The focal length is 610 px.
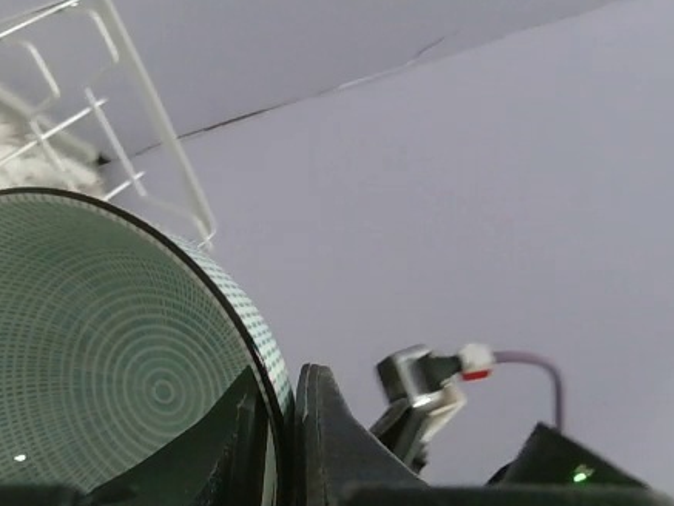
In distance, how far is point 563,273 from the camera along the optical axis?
0.64 metres

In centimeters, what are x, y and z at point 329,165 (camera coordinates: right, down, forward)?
(-1.0, -10.1, 72.1)

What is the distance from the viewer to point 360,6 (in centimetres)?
60.8

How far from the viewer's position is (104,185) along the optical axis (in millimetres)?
728

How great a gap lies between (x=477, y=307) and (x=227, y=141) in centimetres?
36.1

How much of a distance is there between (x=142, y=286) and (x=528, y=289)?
1.813 ft

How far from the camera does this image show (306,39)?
0.64 m

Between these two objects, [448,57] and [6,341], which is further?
[448,57]

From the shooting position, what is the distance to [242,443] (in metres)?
0.09

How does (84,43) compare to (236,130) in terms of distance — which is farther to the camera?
(236,130)

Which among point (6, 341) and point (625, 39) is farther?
point (625, 39)

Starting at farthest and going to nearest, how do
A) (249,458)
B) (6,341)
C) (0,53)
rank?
1. (0,53)
2. (6,341)
3. (249,458)

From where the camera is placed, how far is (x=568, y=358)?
623 millimetres

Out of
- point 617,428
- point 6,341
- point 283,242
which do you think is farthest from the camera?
point 283,242

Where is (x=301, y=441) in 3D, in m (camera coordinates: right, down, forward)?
(-0.006, 0.029, 0.092)

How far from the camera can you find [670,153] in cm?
64.9

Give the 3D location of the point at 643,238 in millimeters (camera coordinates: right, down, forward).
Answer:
(316, -14, 635)

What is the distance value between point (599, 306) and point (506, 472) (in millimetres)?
340

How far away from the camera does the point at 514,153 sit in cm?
68.1

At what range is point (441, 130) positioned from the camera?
703 millimetres

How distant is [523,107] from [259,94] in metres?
0.30

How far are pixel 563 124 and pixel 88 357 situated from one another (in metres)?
0.62

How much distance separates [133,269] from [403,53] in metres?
0.61
